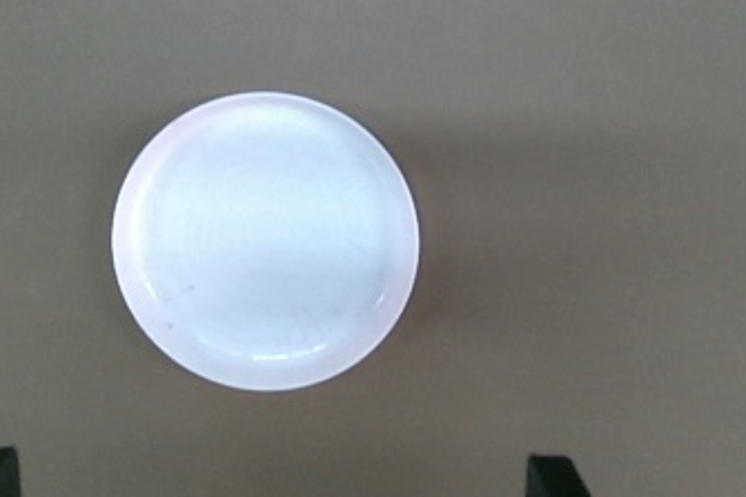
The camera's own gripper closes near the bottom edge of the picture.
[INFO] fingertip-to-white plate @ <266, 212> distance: 36.9 centimeters.
